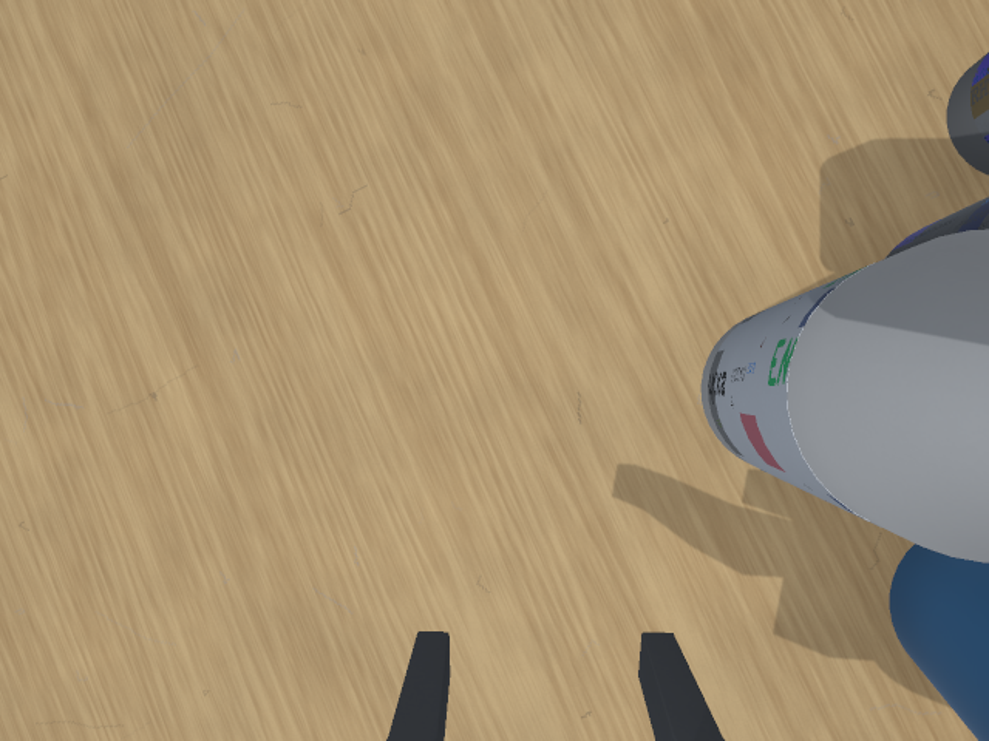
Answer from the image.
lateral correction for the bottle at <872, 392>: right: 2 inches
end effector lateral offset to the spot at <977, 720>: right: 4 inches
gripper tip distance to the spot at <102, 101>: 11 inches
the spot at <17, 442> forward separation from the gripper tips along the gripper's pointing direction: 6 inches
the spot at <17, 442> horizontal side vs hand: left
